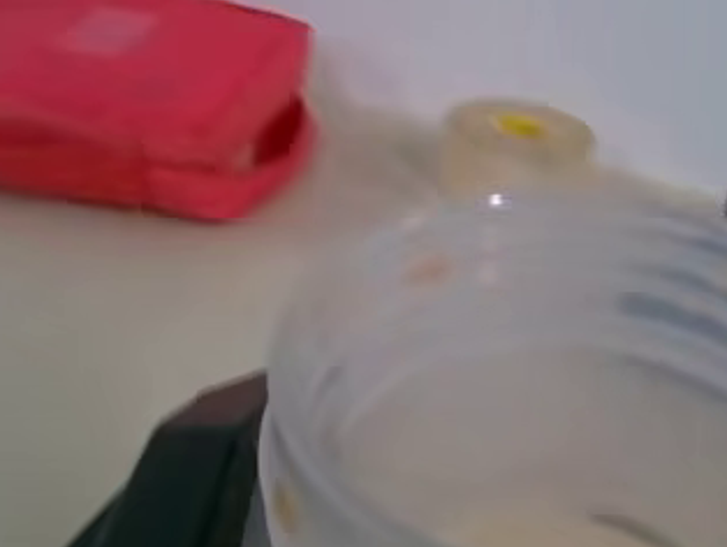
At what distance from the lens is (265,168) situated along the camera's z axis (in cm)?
54.8

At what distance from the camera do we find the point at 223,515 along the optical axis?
0.067 metres

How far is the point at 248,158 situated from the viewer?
53.9cm

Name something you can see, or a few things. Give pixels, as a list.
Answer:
- clear jar (582,471)

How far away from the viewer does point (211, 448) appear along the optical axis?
0.072 m

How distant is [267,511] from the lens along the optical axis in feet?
0.225

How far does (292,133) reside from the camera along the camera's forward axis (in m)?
0.586
